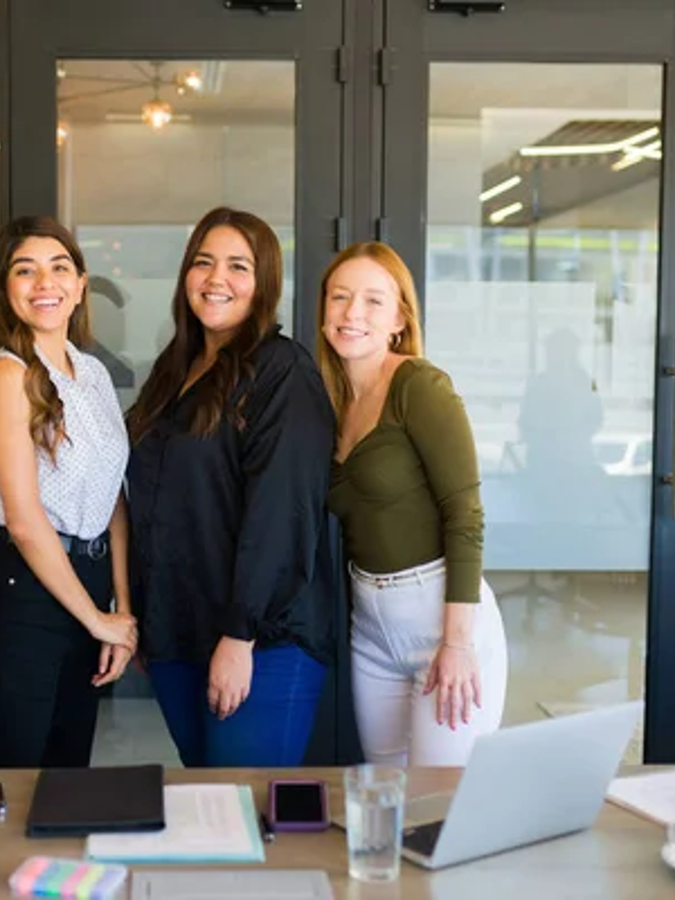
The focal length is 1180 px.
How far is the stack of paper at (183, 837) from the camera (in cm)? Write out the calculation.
Endpoints: (86, 839), (261, 837)
Actual size ~ 22.1 cm
Size in pixels = sqrt((261 - 86)**2 + (839 - 837)**2) = 175 px
Depth = focal length * actual size / size in pixels = 1180 * 22.1 / 175 = 149.0 cm
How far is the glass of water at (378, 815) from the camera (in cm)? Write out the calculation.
Endpoints: (374, 764), (374, 881)
Actual size ~ 13.9 cm
Size in pixels = 881 - 764 = 117 px
Depth = focal length * actual size / size in pixels = 1180 * 13.9 / 117 = 140.2 cm
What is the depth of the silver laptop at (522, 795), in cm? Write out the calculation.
Endpoints: (403, 854), (642, 704)
Actual size ~ 34.2 cm
Size in pixels = sqrt((642 - 403)**2 + (854 - 704)**2) = 282 px
Depth = focal length * actual size / size in pixels = 1180 * 34.2 / 282 = 143.1 cm
